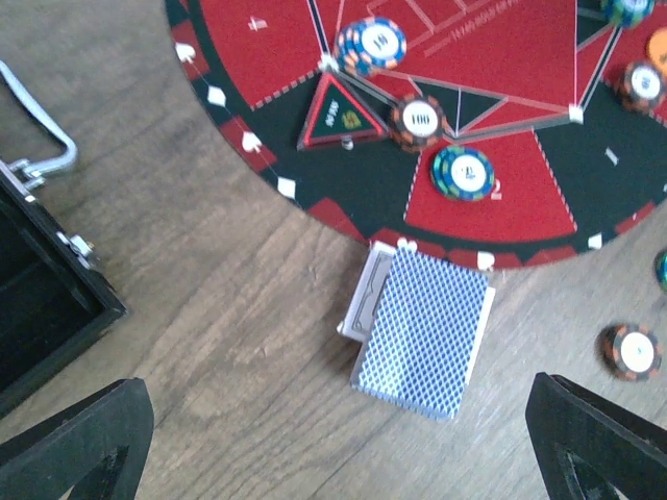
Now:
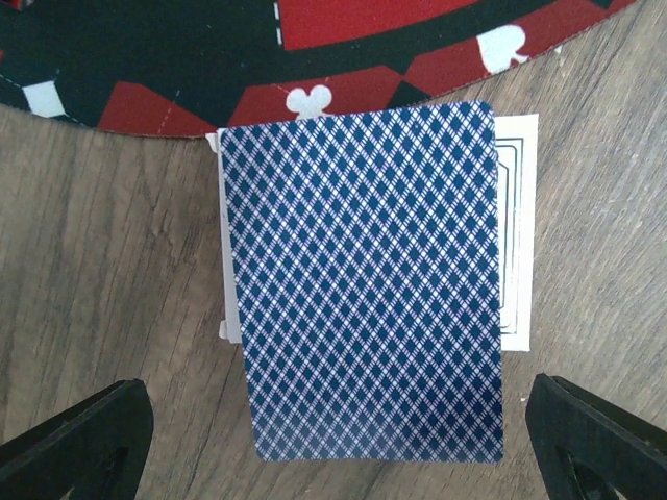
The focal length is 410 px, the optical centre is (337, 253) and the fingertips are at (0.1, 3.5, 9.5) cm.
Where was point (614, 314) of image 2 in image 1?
[498, 388]
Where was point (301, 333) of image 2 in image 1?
[395, 342]
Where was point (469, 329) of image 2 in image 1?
[457, 364]
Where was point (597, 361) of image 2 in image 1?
[488, 409]
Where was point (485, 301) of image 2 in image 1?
[465, 356]
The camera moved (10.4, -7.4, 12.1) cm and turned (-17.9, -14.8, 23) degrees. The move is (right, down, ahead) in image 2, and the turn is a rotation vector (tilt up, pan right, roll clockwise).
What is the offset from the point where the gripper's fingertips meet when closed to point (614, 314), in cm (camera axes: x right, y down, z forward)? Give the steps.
In image 1: (498, 388)
Lens distortion: small
Corrected for the turn = (498, 388) rotated by (17.9, 14.8, -23) degrees = (649, 164)
Shift in y = 164 − 314 = -150 px
Pixels from centre = 164 − 253 = -89 px
Depth = (focal length × move down − pixels from centre × move ahead) / shift = (410 × (-7.4) − (-89) × 12.1) / (-150) = (-3034 − (-1076.9)) / (-150) = -1957.1 / (-150) = 13.0 cm
Right of the camera = (x − centre x) × depth / focal length = (614 − 337) × 13.0 / 410 = 8.8 cm
Down from the camera = (y − centre y) × depth / focal length = (314 − 253) × 13.0 / 410 = 1.9 cm
Offset = (right, down, depth) − fingertips = (8.8, 1.9, 13.0) − (0.1, 3.5, 9.5) = (8.7, -1.6, 3.5) cm
Would the fingertips close on that exact spot? no
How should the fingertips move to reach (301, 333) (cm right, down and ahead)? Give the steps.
In image 1: (395, 342)
Lens distortion: small
Corrected for the turn = (395, 342) rotated by (17.9, 14.8, -23) degrees = (513, 163)
Shift in x = 513 − 301 = 212 px
Pixels from centre = 513 − 337 = 176 px
Depth = (focal length × move right − pixels from centre × move ahead) / shift = (410 × 10.4 − 176 × 12.1) / 212 = (4264 − 2129.6) / 212 = 2134.4 / 212 = 10.1 cm
Right of the camera = (x − centre x) × depth / focal length = (301 − 337) × 10.1 / 410 = -0.9 cm
Down from the camera = (y − centre y) × depth / focal length = (333 − 253) × 10.1 / 410 = 2.0 cm
Offset = (right, down, depth) − fingertips = (-0.9, 2.0, 10.1) − (0.1, 3.5, 9.5) = (-1.0, -1.5, 0.6) cm
Would the fingertips close on that exact spot? maybe
